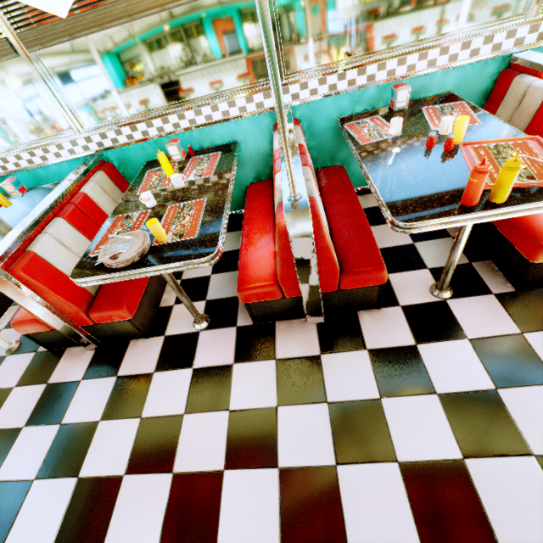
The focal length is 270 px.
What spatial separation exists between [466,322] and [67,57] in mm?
3796

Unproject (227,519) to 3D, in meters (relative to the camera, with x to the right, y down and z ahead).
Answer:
(-0.24, 1.35, 1.47)

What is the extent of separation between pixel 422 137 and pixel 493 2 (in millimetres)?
1206

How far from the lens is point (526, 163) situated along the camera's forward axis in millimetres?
1537

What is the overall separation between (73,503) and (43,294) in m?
1.37

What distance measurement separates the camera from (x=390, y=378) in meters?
1.78

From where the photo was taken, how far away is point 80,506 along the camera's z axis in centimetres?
166

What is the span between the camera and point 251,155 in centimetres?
286

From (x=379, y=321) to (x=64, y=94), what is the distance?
11.1ft

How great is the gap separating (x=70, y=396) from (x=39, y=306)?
0.79 m

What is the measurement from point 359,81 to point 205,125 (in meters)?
1.45

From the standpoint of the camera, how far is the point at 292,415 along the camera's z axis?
1759 mm

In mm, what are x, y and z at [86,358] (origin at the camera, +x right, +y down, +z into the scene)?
(-1658, 778, 2428)

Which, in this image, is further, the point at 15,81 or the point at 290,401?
the point at 15,81

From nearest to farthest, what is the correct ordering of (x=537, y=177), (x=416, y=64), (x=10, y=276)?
1. (x=537, y=177)
2. (x=10, y=276)
3. (x=416, y=64)

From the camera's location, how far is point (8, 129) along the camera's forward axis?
8.81ft

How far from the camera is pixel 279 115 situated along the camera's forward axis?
117 centimetres

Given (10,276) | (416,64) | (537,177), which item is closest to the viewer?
(537,177)

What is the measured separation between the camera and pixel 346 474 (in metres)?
1.50

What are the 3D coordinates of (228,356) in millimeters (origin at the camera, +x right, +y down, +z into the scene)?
(-338, 672, 2141)

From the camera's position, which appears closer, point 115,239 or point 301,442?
point 301,442

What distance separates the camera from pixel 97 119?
2.63 m

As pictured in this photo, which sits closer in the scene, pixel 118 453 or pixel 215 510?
pixel 215 510
